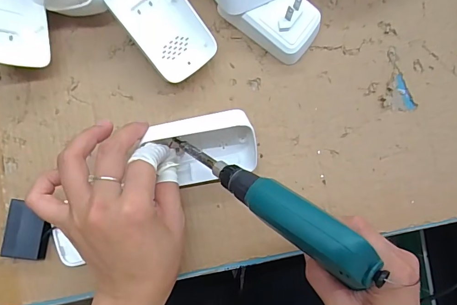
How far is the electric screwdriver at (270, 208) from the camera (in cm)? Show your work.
Edge pixels: (176, 138), (368, 289)
Real span across the view: about 17.1 cm
Apparent span = sqrt((368 - 176)^2 + (289 - 138)^2) = 244 px
Focal length: about 360 px
Depth = focal length * real span / apparent span = 360 * 17.1 / 244 = 25.2 cm
